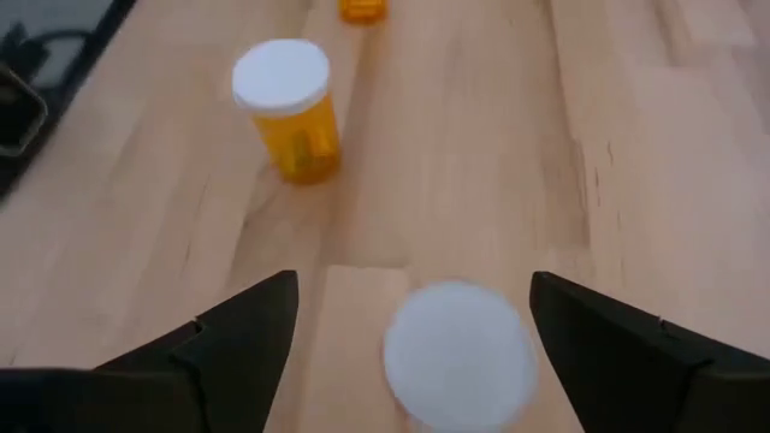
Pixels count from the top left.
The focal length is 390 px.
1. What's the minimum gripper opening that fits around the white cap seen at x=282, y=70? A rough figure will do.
4 cm
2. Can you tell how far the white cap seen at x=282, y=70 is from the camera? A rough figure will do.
17 cm
